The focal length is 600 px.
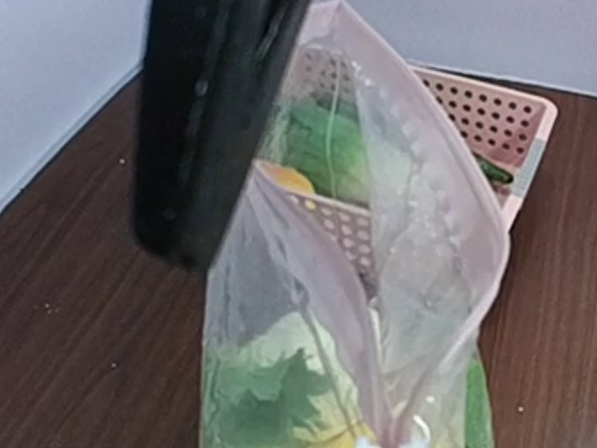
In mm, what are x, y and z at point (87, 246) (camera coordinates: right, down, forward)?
(-203, 22, 554)

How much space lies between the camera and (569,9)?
25.63 inches

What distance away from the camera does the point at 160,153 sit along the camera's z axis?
0.046 m

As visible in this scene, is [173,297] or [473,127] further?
[473,127]

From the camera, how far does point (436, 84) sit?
562 millimetres

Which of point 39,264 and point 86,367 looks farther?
point 39,264

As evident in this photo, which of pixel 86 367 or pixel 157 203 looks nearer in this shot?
pixel 157 203

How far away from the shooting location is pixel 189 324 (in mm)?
478

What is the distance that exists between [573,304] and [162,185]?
0.467m

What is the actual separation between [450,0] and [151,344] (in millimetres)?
543

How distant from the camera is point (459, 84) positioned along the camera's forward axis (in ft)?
1.797

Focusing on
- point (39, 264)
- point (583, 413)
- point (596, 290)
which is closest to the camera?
point (583, 413)

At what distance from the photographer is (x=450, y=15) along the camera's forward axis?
28.30 inches

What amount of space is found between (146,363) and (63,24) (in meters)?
0.448

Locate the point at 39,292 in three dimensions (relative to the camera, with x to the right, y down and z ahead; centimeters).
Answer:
(-24.0, 6.3, 51.8)

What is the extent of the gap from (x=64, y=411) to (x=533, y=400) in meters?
0.352

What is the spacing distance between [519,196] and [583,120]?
276 millimetres

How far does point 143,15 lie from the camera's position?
2.670ft

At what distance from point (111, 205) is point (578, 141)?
50.0 cm

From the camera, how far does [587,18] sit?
64.8 centimetres

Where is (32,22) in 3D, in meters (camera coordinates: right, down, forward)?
(-0.316, -0.229, 0.630)

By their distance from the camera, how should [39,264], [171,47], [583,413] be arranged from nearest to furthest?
[171,47] < [583,413] < [39,264]

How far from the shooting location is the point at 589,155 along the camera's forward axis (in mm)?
575
